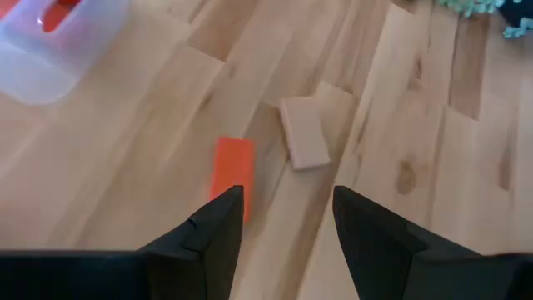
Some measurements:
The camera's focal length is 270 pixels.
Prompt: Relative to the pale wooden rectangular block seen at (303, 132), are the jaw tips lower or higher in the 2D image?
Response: lower

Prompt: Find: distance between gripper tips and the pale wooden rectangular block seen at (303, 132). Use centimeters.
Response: 12.3 cm

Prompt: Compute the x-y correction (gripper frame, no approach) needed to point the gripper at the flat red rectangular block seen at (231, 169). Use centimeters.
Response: 3.7 cm to the left and 2.5 cm down

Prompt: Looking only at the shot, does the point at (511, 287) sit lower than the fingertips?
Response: yes

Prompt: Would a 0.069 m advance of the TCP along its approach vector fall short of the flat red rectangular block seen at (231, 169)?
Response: yes

